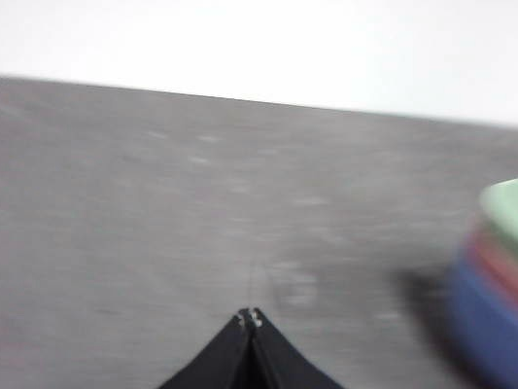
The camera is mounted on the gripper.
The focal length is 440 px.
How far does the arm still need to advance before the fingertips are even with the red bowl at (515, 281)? 9.5 cm.
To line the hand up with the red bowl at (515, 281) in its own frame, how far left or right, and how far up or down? 14.0 cm to the right, 3.4 cm down.
